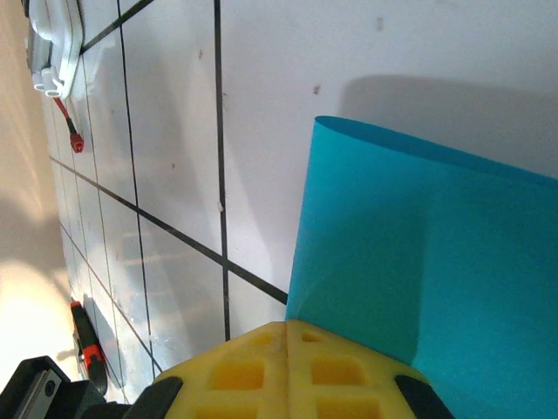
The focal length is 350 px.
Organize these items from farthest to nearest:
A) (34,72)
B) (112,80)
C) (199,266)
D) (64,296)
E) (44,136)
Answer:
(64,296), (44,136), (34,72), (112,80), (199,266)

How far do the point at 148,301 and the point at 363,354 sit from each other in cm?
17.4

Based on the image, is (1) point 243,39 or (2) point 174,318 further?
(2) point 174,318

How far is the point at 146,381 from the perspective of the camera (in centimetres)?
24.9

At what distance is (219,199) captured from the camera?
0.122 meters

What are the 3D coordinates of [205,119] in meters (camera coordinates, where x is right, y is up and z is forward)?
(-0.026, 0.033, 0.121)

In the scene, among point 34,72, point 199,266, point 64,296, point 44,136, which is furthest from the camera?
point 64,296

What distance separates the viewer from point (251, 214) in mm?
107

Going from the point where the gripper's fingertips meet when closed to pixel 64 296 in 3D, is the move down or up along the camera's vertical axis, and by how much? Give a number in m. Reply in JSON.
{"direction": "down", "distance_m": 0.116}

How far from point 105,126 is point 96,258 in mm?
157

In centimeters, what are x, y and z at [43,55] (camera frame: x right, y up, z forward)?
(-19.1, 12.8, 27.6)

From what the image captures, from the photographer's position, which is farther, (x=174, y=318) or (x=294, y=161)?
(x=174, y=318)

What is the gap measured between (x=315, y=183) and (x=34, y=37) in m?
0.305

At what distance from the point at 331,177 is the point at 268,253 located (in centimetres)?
4.1

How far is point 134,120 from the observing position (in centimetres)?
18.1

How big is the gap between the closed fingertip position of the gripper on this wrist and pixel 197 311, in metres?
0.072

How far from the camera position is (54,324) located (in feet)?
2.025

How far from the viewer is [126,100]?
0.187m

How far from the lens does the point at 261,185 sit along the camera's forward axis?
0.101 m

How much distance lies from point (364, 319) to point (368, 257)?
14 mm

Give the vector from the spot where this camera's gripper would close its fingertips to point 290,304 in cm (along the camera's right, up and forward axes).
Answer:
(0.1, 1.1, -0.6)

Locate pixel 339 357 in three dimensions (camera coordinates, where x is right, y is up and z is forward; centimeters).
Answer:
(1.2, -2.9, 7.0)

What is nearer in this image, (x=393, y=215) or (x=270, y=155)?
(x=393, y=215)

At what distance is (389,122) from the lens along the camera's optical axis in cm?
6.5

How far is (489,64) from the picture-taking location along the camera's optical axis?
0.167 feet

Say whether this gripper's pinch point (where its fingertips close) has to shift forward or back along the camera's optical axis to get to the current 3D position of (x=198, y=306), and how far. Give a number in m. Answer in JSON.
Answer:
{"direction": "forward", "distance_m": 0.059}

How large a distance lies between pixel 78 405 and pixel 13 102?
552 millimetres
